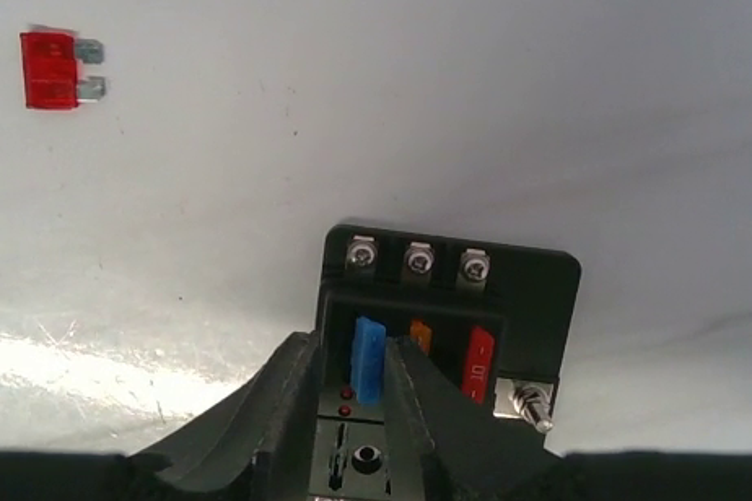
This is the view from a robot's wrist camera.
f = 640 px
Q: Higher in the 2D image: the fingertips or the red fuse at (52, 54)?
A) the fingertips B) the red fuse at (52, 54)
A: B
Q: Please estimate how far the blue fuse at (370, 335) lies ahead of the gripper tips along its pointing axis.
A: 1.0 cm
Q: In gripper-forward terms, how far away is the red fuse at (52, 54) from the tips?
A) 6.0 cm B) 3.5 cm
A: A
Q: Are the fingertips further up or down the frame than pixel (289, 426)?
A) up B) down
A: A
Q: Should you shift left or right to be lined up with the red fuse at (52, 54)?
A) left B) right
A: A
